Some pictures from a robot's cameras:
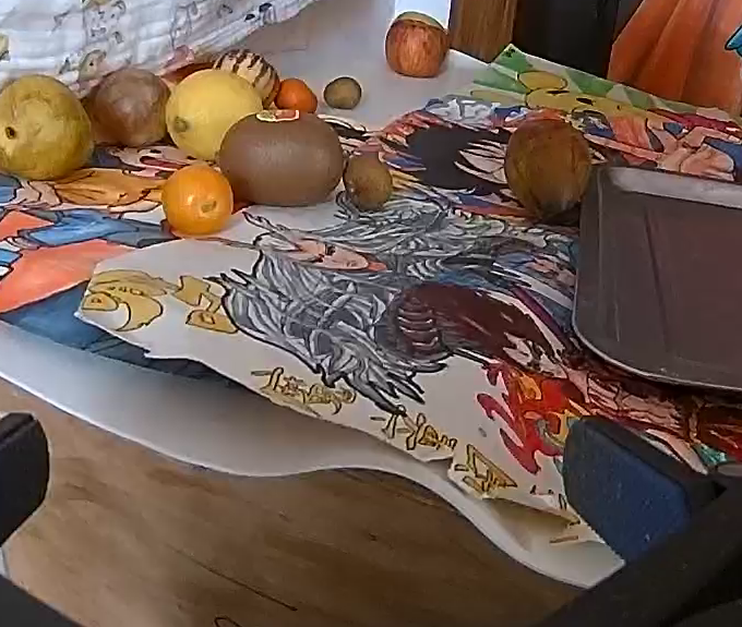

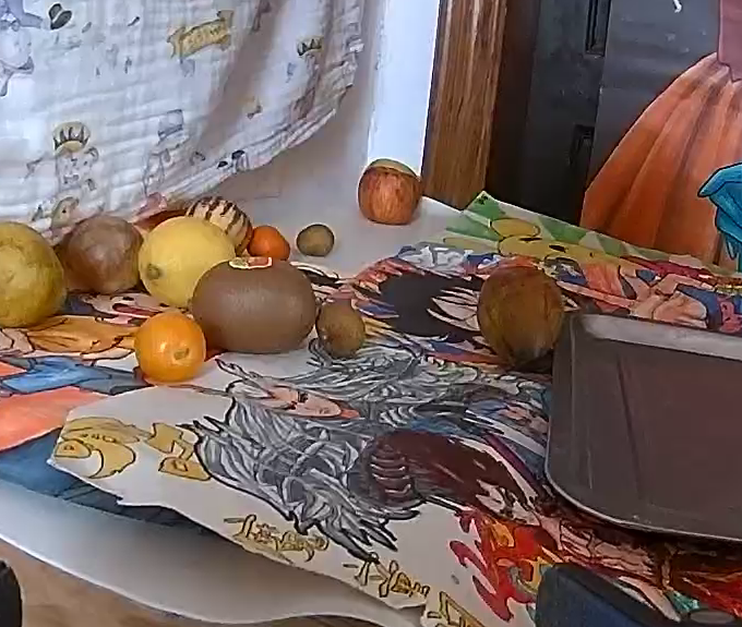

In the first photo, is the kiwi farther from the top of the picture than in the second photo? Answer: no
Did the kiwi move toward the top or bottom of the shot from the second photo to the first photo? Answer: top
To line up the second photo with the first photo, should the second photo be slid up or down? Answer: up
